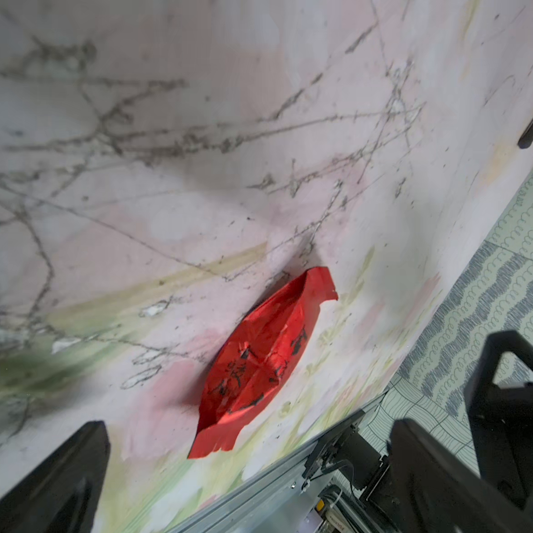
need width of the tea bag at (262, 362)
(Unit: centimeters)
About 3.5 cm.
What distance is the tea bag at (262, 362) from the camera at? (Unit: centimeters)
About 13.9 cm.
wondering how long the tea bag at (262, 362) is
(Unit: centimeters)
About 10.0 cm.
